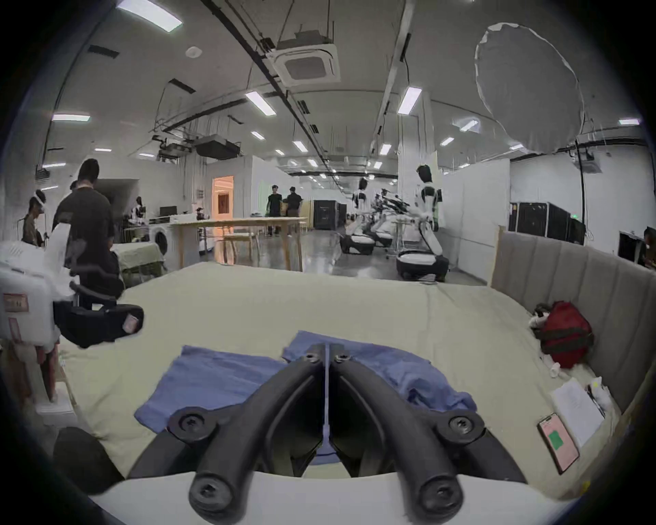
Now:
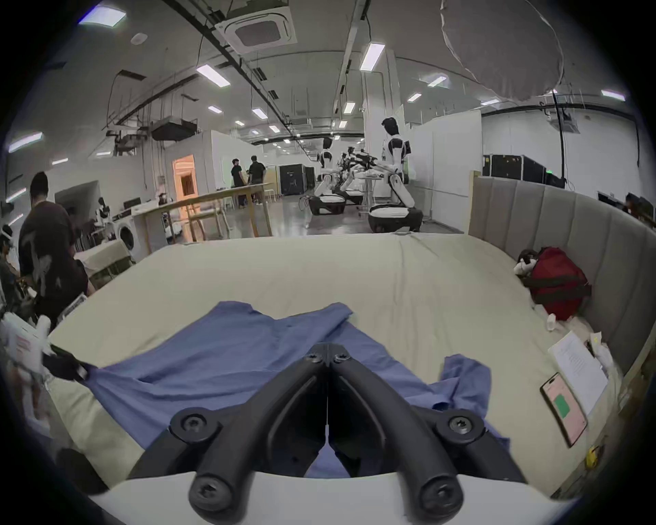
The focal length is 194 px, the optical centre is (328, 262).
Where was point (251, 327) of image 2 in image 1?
[293, 353]
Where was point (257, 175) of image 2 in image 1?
[293, 206]
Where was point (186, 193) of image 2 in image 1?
[221, 211]
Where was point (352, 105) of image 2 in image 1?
[388, 146]
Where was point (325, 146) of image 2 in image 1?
[361, 186]
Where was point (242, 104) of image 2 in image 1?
[284, 134]
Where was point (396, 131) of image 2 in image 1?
[429, 179]
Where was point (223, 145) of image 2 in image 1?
[262, 172]
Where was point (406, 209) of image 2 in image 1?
[433, 257]
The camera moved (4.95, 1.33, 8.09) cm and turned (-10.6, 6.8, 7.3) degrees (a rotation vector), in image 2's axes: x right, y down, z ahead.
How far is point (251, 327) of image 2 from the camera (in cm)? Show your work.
Same point in image 1: (293, 353)
Lens distortion: too large to triangulate
Estimated depth ~ 37.8 cm
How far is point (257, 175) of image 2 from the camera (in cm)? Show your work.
Same point in image 1: (293, 206)
Lens distortion: too large to triangulate
Estimated depth ~ 523.6 cm
